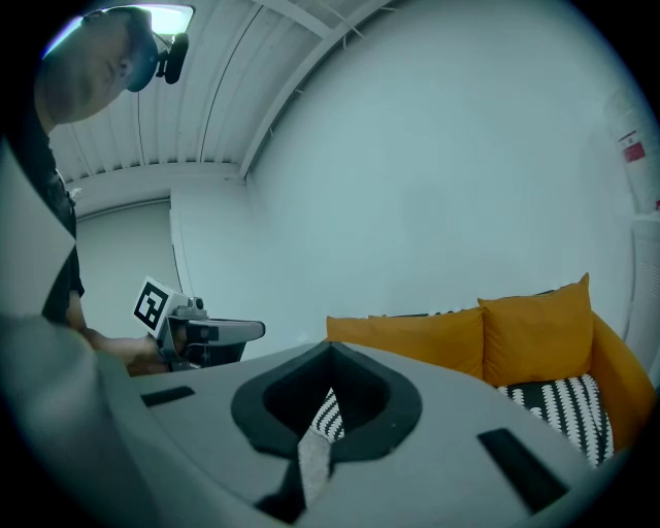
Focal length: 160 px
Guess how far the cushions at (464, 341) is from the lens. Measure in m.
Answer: 0.450 metres
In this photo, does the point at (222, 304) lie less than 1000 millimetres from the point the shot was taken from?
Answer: no
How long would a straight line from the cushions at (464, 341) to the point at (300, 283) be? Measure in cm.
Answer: 140.6 centimetres
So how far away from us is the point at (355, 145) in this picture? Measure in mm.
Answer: 883 millimetres
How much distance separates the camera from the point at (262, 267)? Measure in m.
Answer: 1.866 metres
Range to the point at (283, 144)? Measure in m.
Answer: 1.391 metres
